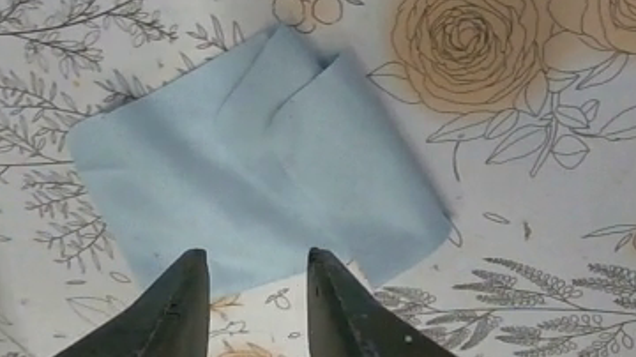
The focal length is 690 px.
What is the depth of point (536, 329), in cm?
21.1
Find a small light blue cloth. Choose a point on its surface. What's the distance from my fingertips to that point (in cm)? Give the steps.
Where the fingertips would meet: pixel (253, 271), depth ~ 14.9 cm
Small light blue cloth: pixel (267, 156), depth ~ 21.0 cm
Forward = object depth - fingertip depth = 21.0 - 14.9 = 6.1 cm
Right of the fingertips ~ 0.4 cm
Down from the fingertips ~ -2.7 cm
Distance = sqrt(forward**2 + right**2 + down**2) = sqrt(6.1**2 + 0.4**2 + (-2.7)**2) = 6.7 cm
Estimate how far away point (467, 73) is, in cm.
18.4
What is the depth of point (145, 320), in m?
0.101
